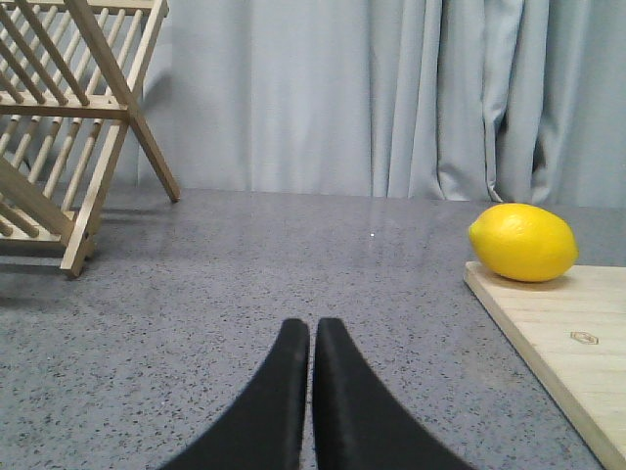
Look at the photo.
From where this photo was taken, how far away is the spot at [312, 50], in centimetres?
70.2 centimetres.
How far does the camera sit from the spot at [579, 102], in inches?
28.5 inches.
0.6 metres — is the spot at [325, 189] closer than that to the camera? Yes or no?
No.
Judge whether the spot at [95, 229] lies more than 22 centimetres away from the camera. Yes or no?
Yes.
